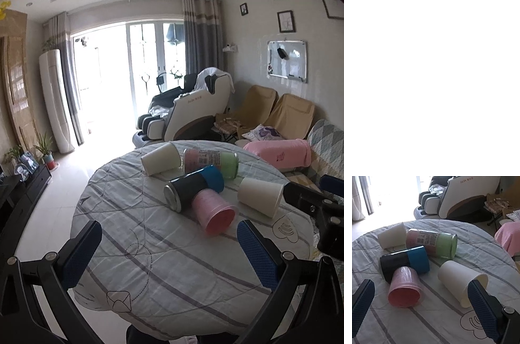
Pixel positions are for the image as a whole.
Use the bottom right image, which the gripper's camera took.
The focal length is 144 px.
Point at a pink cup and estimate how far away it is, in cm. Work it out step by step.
Pixel: (405, 286)
Edges: (389, 286), (420, 288)
Size in pixels = √((420 − 389)² + (288 − 286)²) = 31 px
True size ≈ 5.7 cm
Depth = focal length × true size ÷ size in pixels = 144 × 5.7 ÷ 31 = 26.5 cm
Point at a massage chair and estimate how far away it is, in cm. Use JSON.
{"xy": [460, 194], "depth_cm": 165.0}
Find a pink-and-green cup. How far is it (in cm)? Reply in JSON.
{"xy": [431, 242], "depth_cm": 35.7}
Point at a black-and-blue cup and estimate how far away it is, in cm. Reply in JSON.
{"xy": [405, 262], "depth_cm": 30.9}
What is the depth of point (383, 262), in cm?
30.6
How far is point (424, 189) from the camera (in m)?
2.792
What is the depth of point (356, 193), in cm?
237.6
